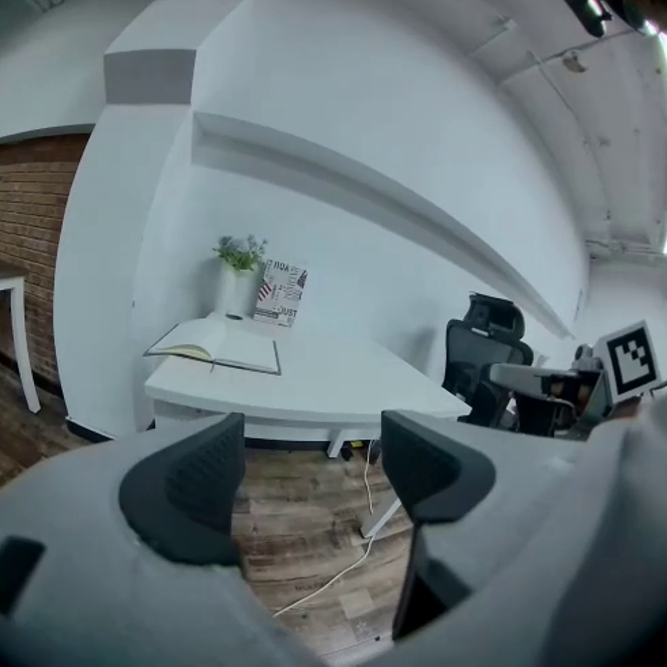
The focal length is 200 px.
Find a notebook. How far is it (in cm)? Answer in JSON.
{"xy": [202, 339], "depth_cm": 42.5}
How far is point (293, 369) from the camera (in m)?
0.491
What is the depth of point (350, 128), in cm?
64.1
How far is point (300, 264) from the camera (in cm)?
82.8
